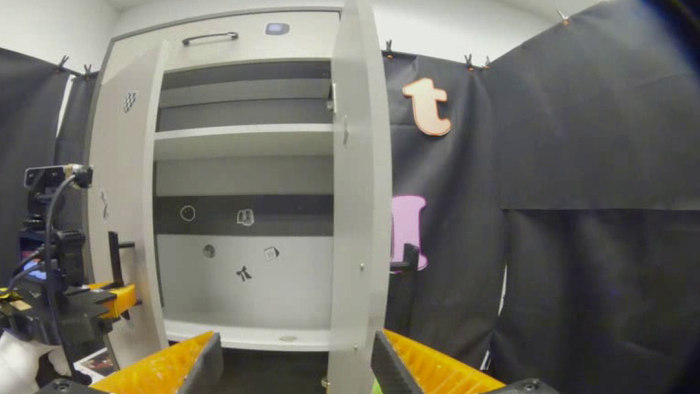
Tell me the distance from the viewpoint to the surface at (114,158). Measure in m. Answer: Around 0.326 meters.
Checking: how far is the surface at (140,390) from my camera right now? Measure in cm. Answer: Close to 6.1 centimeters.
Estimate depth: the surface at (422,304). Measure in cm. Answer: Roughly 108.8 centimeters.
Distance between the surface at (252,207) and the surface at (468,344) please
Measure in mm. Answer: Roughly 1137 millimeters.
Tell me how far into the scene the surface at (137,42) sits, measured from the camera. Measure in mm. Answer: 438 millimeters, roughly.
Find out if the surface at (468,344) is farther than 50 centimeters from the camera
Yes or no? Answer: Yes.
